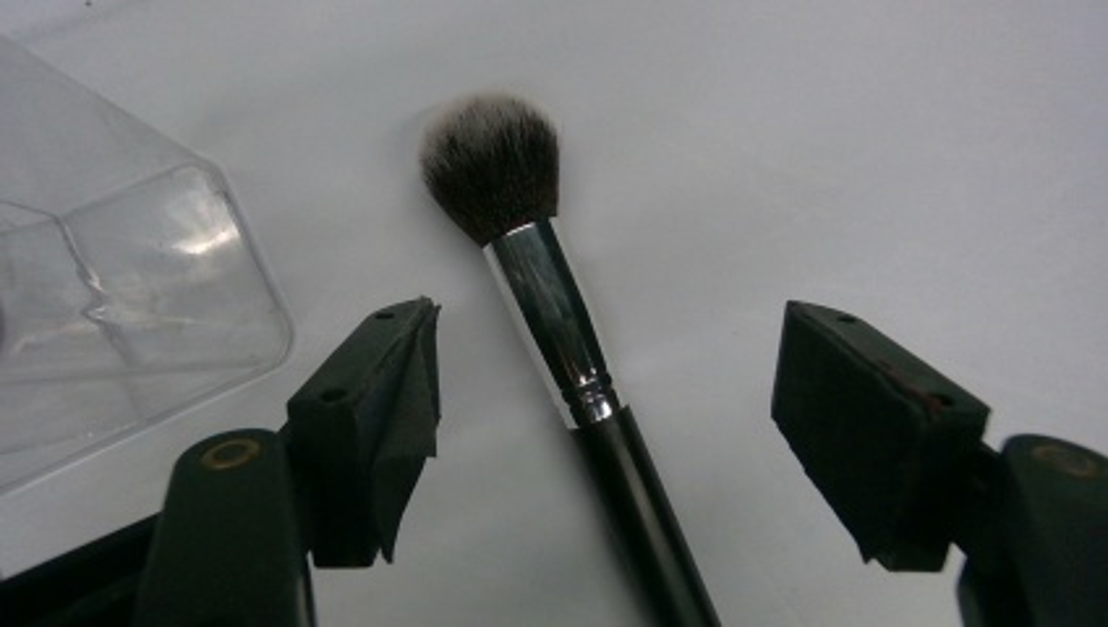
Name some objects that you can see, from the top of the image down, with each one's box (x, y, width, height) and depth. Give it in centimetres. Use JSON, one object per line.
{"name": "clear plastic container", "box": [0, 37, 290, 454], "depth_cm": 14.8}
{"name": "black makeup brush", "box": [421, 94, 298, 533], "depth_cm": 13.4}

